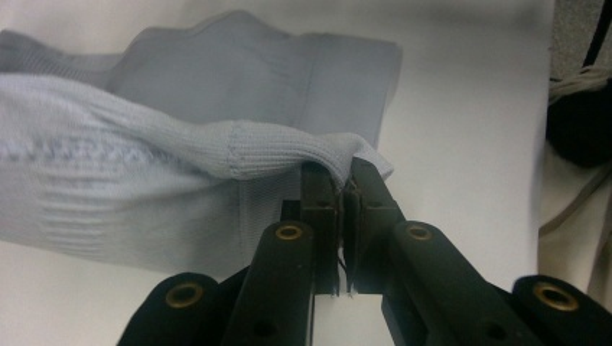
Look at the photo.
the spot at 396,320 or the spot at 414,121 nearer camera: The spot at 396,320.
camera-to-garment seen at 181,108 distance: 23 cm.
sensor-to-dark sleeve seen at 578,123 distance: 25 cm.
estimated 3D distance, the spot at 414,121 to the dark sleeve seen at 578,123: 14 cm.
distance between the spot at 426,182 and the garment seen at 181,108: 18 cm.
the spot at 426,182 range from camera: 22 cm.
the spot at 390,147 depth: 22 cm.
